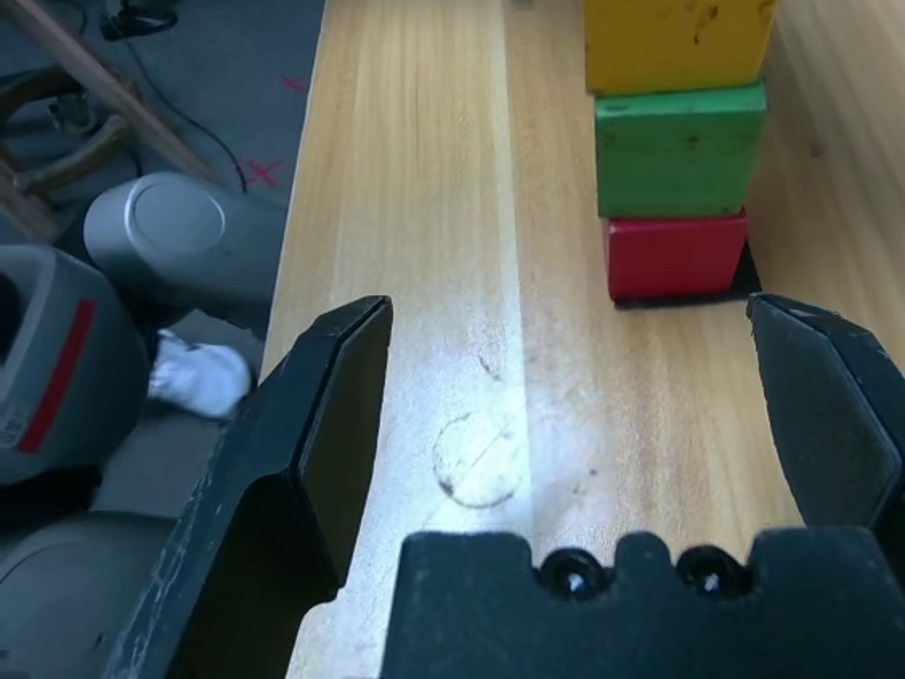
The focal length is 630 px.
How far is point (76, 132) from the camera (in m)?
1.490
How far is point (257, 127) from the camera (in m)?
1.423
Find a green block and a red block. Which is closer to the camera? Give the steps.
Green block: pixel (681, 146), depth ≈ 15.4 cm
Red block: pixel (677, 257), depth ≈ 19.0 cm
Comparison: 15.4 < 19.0
Closer to the camera: green block
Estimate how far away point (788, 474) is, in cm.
10.4
